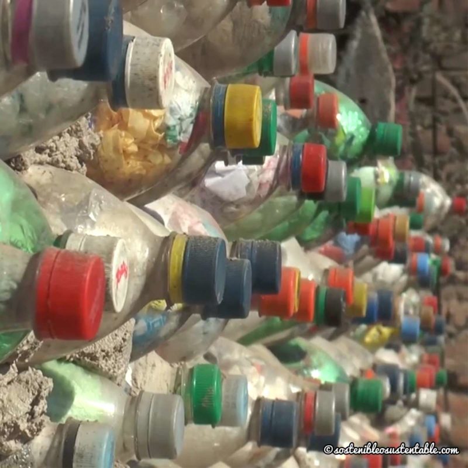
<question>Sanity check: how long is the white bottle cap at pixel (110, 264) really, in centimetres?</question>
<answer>Best guess, 2.9 centimetres.</answer>
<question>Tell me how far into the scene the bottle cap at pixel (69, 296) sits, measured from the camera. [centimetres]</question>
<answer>Around 40.0 centimetres.</answer>
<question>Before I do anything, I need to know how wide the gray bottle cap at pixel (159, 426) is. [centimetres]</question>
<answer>Roughly 3.0 centimetres.</answer>
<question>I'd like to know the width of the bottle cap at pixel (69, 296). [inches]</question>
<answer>1.2 inches wide.</answer>
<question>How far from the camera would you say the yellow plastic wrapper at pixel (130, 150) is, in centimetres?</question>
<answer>I'd say 56.6 centimetres.</answer>
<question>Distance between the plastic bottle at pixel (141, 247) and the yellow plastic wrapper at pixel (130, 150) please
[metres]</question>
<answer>Around 0.072 metres, point to point.</answer>
